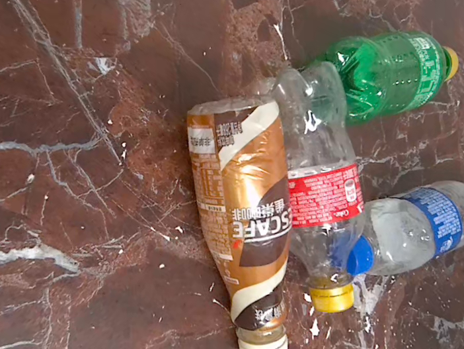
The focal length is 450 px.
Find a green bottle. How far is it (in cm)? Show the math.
Pixel: (396, 67)
Opposite edges: (381, 35), (402, 112)
Apparent size = sqrt((402 - 381)^2 + (112 - 35)^2) = 80 px
Actual size: about 5.7 cm
Depth = focal length * actual size / apparent size = 450 * 5.7 / 80 = 32.1 cm
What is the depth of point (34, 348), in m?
0.247
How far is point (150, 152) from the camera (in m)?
0.289
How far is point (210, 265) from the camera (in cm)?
30.9
